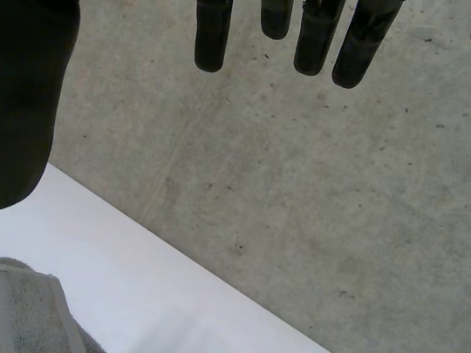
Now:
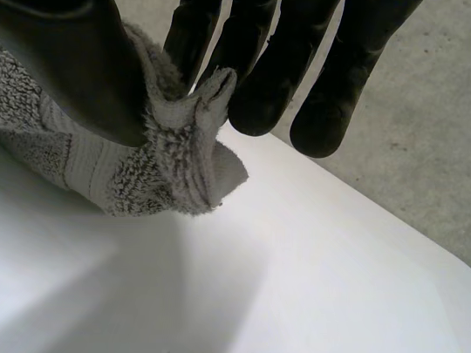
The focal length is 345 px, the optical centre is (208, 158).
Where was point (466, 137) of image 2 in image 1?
[406, 286]
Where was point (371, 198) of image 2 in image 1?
[326, 347]
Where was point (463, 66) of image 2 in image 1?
[394, 220]
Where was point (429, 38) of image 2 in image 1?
[361, 194]
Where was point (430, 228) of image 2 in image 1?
out of view
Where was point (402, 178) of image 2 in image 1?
[354, 326]
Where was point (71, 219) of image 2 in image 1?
out of view
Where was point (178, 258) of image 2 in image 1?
out of view
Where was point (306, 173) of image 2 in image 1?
[258, 338]
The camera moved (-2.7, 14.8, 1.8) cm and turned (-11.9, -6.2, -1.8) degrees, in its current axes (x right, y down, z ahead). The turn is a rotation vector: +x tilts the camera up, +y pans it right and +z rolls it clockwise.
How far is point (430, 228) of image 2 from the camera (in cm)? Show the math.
Same point in image 1: out of view, so can't triangulate
Depth by eye ≈ 61.9 cm
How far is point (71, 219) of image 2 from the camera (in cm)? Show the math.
Same point in image 1: out of view, so can't triangulate
Depth by eye ≈ 22.1 cm
